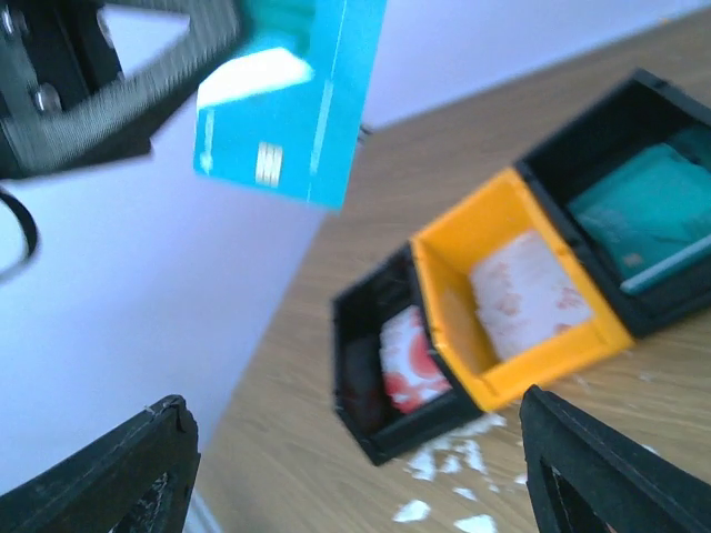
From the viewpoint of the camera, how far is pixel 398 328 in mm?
493

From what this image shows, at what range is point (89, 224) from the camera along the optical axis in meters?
0.650

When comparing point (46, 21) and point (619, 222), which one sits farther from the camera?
point (619, 222)

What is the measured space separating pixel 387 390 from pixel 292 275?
39.0 cm

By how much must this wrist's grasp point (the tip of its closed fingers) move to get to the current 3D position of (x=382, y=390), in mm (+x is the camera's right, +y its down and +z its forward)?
(26, 94, 355)

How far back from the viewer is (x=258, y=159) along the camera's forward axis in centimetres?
14.3

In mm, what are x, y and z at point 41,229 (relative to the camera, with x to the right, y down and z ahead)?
(-452, -56, 616)

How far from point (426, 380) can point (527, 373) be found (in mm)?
125

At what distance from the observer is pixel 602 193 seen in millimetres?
387

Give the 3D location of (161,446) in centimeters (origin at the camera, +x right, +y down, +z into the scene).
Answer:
(-3.6, 3.2, 7.8)

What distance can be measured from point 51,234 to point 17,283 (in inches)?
3.17

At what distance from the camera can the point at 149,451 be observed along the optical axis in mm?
74

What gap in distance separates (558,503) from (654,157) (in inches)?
15.37

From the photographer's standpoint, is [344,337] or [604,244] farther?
[344,337]

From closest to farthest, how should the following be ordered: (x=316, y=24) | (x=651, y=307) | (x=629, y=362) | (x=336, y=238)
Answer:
(x=316, y=24), (x=651, y=307), (x=629, y=362), (x=336, y=238)

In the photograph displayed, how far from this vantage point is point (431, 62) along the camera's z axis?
676 mm

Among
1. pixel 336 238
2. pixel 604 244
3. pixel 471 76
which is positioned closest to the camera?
pixel 604 244

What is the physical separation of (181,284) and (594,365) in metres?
0.624

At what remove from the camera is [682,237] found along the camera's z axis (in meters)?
0.314

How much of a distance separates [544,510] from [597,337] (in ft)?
0.836

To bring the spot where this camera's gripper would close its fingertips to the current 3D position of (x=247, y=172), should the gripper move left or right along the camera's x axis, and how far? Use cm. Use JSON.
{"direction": "left", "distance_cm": 3.7}

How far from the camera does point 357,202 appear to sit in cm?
76.1

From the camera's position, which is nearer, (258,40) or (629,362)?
(258,40)

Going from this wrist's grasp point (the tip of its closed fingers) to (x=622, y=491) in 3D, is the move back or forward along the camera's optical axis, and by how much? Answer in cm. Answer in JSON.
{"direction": "back", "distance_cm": 3.5}

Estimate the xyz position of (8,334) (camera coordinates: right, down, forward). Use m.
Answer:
(-0.486, 0.093, 0.599)

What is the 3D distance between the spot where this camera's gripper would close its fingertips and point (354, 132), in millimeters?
86

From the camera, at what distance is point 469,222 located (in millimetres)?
430
